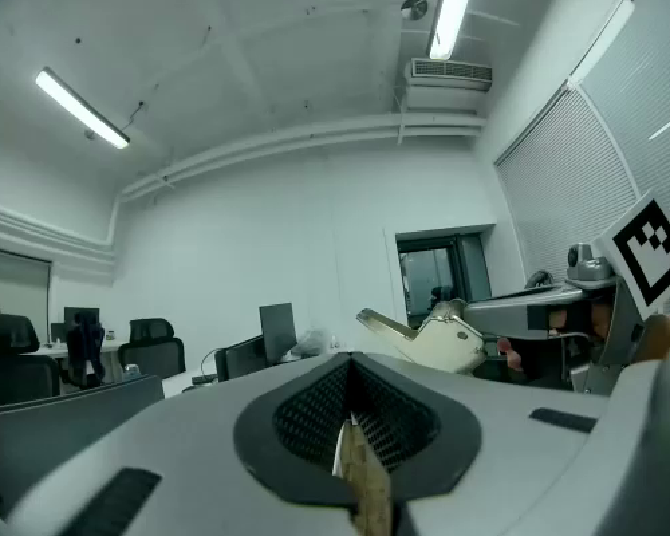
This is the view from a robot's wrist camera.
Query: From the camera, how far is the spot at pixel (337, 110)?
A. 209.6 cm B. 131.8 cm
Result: A
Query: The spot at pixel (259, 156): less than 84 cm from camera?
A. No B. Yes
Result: A
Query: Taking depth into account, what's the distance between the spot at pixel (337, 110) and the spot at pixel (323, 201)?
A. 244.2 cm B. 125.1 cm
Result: B
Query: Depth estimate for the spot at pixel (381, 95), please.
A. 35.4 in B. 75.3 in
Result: B
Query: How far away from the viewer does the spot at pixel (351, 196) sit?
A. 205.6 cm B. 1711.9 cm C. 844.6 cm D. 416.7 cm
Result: A
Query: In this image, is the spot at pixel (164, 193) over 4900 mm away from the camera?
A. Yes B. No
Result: B
